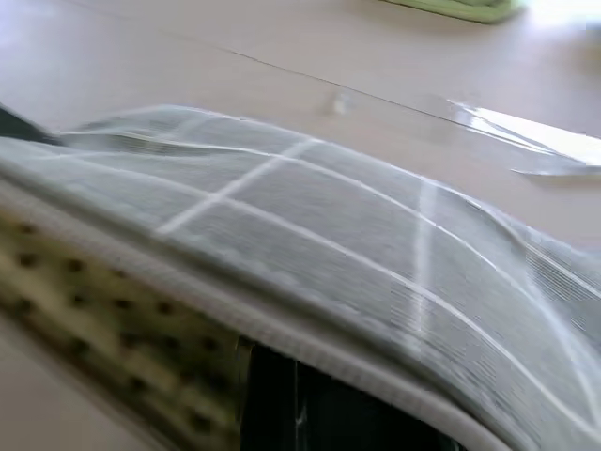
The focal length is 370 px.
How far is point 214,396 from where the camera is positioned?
91 mm

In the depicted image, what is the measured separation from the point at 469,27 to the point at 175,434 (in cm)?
38.2

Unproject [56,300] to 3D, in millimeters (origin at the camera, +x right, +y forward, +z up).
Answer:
(-65, 101, -21)

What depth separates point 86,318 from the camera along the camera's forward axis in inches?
3.91

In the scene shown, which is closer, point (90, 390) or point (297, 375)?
point (297, 375)

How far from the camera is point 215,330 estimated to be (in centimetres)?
8.9

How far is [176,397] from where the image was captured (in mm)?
93

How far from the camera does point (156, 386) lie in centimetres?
9.4

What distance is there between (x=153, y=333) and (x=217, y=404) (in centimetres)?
2.4

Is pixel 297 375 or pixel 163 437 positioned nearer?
pixel 297 375

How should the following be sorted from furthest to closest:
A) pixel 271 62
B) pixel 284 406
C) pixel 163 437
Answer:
pixel 271 62 > pixel 163 437 > pixel 284 406

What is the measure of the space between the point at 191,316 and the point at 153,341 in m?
0.014

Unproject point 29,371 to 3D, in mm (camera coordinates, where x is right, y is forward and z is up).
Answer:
(-79, 110, -44)

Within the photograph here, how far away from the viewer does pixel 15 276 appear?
10.4 cm

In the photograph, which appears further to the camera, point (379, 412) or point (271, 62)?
point (271, 62)

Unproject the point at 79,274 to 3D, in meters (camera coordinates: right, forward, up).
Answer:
(-0.058, 0.099, -0.014)

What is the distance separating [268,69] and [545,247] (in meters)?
0.209

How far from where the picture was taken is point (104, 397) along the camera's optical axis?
0.323 ft

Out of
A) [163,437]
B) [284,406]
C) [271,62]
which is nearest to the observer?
[284,406]

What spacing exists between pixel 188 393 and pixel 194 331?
0.016m

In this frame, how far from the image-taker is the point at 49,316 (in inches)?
3.98

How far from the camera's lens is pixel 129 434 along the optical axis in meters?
0.095
